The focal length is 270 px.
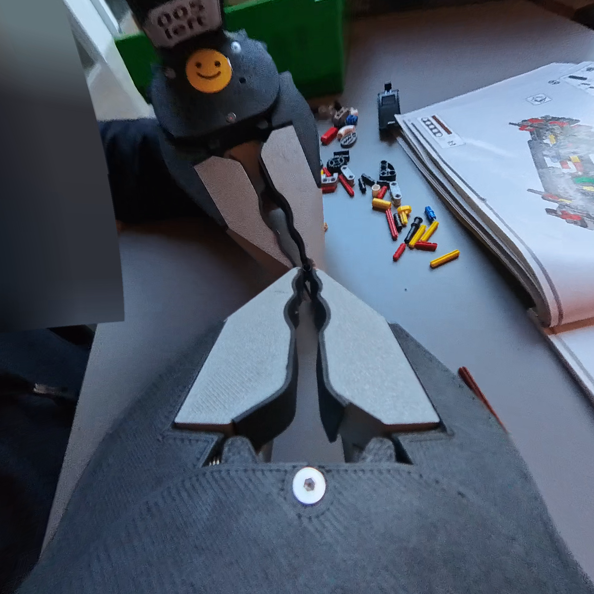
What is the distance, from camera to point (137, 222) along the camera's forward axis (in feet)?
1.026

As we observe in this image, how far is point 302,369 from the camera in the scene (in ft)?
0.623

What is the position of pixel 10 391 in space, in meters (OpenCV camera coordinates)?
(-0.211, 0.070, 0.212)

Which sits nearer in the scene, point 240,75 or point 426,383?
point 426,383

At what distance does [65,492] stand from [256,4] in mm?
461

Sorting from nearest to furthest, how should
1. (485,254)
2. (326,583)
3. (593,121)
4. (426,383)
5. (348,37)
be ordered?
(326,583) < (426,383) < (485,254) < (593,121) < (348,37)

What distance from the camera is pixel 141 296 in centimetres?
26.2

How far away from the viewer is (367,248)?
22.7cm

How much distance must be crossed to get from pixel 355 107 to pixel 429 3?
272 mm

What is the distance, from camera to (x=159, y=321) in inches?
9.53

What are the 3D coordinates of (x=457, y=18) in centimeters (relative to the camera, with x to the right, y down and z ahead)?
(23.2, -40.2, 38.6)

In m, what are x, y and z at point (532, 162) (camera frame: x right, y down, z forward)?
(0.191, -0.109, 0.214)

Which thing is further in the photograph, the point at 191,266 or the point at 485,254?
the point at 191,266

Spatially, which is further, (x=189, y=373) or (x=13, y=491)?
(x=13, y=491)

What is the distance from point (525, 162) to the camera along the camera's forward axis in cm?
21.5

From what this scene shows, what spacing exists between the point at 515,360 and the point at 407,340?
123 mm

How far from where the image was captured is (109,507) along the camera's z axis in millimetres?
52

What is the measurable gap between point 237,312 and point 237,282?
14.5cm

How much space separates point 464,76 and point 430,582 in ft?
1.454

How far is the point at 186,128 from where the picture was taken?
15.7 centimetres

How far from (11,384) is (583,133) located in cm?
49.5

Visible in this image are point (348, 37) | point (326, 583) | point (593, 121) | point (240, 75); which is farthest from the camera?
point (348, 37)

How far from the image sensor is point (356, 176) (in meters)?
0.274
